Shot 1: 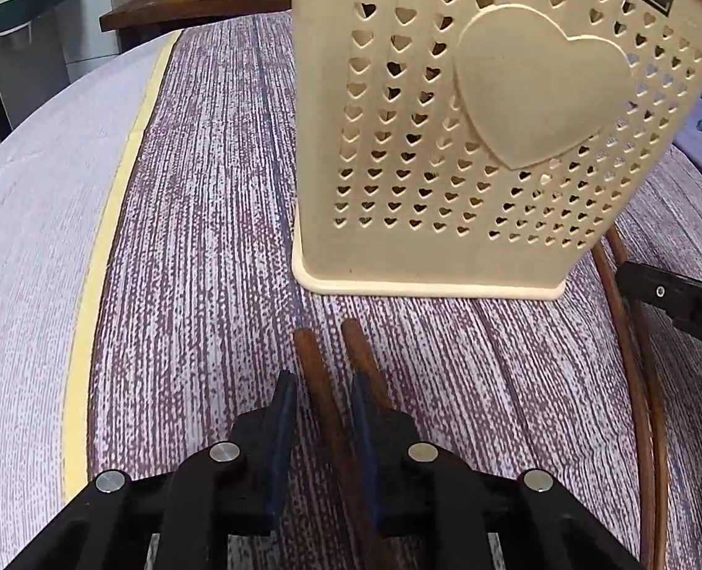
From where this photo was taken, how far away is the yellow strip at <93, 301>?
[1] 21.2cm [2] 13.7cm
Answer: [2] 13.7cm
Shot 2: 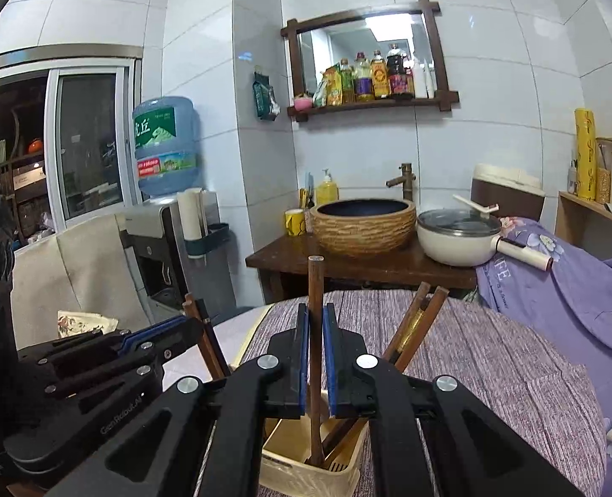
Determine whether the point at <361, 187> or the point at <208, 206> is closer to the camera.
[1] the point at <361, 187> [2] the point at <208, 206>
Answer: [2] the point at <208, 206>
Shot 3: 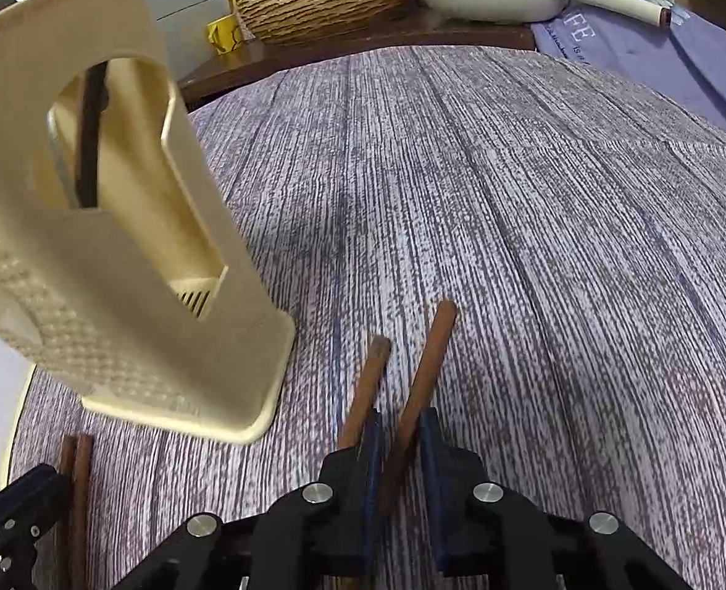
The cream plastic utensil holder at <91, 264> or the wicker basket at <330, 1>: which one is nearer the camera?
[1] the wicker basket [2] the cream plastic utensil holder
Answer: [2] the cream plastic utensil holder
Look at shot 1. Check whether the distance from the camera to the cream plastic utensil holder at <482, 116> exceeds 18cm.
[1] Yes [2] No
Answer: [2] No
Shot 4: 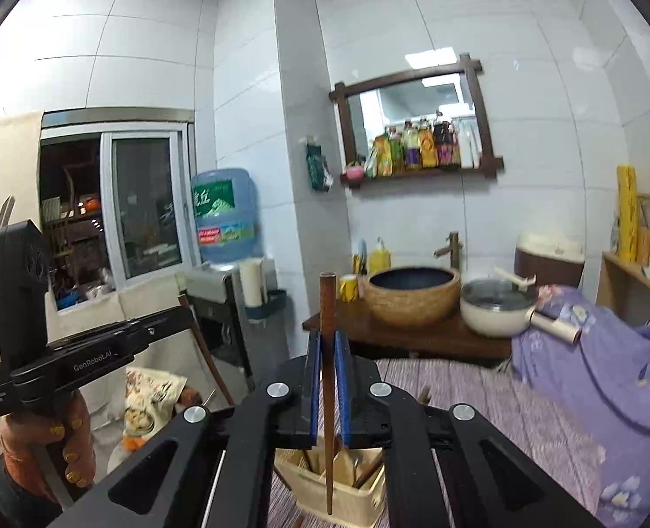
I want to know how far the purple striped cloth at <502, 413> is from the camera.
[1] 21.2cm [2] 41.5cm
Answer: [2] 41.5cm
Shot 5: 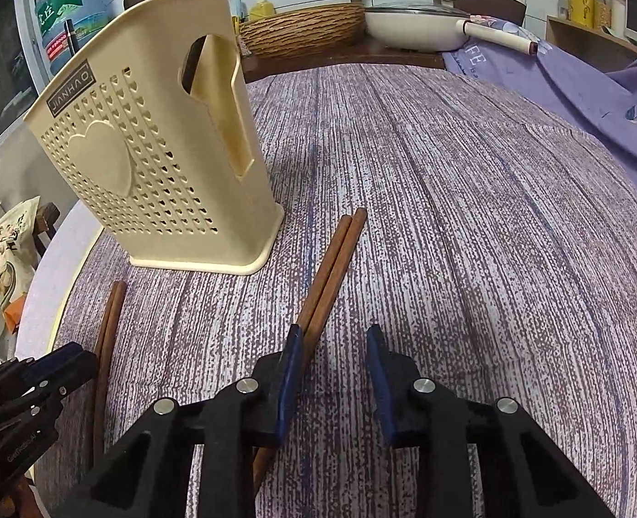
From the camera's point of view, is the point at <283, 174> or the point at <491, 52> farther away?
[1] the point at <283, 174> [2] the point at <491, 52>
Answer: [2] the point at <491, 52>
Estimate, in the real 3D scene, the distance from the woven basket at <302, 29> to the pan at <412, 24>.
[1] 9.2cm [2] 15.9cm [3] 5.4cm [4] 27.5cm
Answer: [4] 27.5cm
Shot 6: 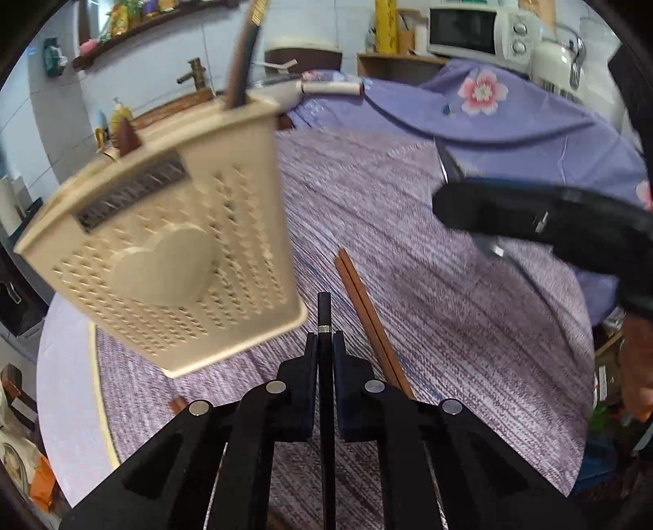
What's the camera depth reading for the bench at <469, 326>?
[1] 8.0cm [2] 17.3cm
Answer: [2] 17.3cm
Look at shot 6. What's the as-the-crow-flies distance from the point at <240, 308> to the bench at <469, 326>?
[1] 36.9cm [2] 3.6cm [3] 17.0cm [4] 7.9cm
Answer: [3] 17.0cm
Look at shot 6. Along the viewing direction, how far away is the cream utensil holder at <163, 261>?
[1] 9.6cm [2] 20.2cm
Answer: [1] 9.6cm
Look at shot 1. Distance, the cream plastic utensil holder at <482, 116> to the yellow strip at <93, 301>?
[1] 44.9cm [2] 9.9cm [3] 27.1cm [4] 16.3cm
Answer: [4] 16.3cm
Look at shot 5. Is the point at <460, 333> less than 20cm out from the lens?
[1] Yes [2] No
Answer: [1] Yes
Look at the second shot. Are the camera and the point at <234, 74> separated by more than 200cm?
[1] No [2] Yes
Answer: [1] No
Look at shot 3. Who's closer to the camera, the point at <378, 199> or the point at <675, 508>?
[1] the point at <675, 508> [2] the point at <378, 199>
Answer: [1] the point at <675, 508>
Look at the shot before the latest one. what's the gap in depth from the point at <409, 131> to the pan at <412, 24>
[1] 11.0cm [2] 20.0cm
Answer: [2] 20.0cm
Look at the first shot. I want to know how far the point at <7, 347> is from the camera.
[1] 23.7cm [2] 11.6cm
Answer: [2] 11.6cm
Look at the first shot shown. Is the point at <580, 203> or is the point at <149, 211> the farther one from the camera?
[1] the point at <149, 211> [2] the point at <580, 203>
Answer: [1] the point at <149, 211>
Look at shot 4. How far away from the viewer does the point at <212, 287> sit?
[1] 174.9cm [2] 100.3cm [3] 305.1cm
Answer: [2] 100.3cm
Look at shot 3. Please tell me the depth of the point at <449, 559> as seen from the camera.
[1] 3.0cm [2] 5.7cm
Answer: [2] 5.7cm
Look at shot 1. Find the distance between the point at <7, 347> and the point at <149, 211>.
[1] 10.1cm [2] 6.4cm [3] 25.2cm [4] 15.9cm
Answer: [1] 10.1cm
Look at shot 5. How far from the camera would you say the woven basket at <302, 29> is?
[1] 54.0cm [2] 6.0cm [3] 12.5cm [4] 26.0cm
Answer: [1] 54.0cm
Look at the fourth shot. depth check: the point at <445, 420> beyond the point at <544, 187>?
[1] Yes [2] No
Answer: [2] No
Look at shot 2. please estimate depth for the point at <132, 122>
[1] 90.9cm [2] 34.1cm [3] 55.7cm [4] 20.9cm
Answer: [1] 90.9cm
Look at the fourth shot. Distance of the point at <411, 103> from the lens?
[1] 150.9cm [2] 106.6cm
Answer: [2] 106.6cm
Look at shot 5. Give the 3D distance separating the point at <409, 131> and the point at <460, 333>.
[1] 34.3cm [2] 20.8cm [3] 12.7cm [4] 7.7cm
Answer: [2] 20.8cm
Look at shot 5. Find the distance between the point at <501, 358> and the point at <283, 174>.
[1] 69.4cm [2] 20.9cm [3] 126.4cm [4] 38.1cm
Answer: [2] 20.9cm
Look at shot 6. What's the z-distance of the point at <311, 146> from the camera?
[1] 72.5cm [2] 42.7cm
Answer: [2] 42.7cm
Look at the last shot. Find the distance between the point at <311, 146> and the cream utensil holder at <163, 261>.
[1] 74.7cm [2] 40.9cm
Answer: [2] 40.9cm
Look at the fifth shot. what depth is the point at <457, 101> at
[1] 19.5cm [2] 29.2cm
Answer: [2] 29.2cm
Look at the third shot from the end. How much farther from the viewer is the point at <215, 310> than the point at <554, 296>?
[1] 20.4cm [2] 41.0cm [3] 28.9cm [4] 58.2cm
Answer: [2] 41.0cm
